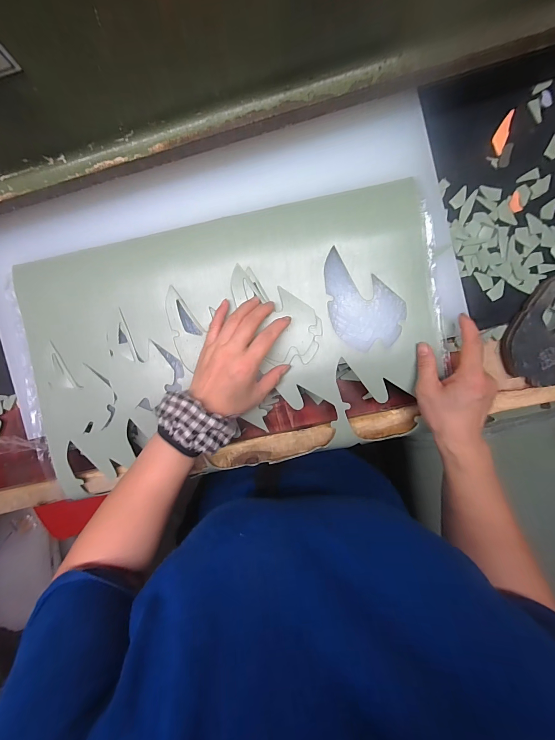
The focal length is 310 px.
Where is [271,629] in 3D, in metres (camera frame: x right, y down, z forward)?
(-0.005, 0.157, 0.190)

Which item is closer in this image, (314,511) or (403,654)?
(403,654)

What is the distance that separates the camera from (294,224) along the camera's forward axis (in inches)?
14.66

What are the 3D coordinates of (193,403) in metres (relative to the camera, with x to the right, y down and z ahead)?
(-0.090, 0.034, 0.319)

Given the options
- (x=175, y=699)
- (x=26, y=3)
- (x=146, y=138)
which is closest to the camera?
(x=175, y=699)

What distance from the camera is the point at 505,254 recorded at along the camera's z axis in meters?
0.414

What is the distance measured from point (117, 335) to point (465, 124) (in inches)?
20.10

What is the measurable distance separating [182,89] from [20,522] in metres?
1.378

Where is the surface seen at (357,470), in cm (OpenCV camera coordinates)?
(10.7, 13.7, 43.7)

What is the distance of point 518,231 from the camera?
1.360 feet

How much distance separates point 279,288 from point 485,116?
0.329 m

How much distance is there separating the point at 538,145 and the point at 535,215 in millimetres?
84

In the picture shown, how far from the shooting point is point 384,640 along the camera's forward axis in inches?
7.69

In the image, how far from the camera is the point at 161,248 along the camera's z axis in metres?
0.377

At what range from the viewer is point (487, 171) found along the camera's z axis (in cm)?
41.0

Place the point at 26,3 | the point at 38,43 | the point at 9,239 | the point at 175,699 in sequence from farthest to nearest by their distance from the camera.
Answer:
the point at 9,239 → the point at 38,43 → the point at 26,3 → the point at 175,699

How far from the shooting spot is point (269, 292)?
386mm

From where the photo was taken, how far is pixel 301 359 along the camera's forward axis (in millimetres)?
388

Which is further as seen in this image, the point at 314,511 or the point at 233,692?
the point at 314,511

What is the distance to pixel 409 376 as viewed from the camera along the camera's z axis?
39.3 cm

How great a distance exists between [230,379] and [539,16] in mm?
438

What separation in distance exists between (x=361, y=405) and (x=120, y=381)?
32.9 centimetres
